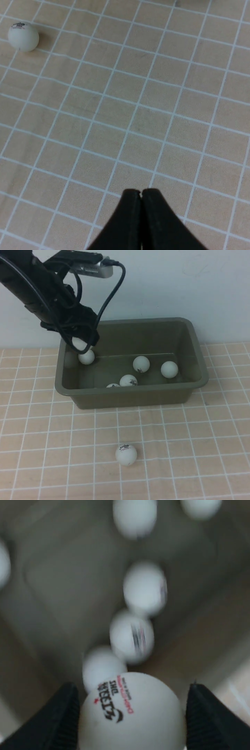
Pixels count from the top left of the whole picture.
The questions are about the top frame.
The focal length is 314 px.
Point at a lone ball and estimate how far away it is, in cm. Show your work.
Location: (23, 37)
Opposite edges: (15, 48), (31, 25)
Span in pixels = √((31 - 15)² + (48 - 25)²) = 28 px
Real span ≈ 3.8 cm
Distance from the camera = focal length × real span / span in pixels = 314 × 3.8 / 28 = 42.6 cm
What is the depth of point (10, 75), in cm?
43.8
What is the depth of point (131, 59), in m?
0.430
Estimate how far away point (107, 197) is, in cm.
37.2
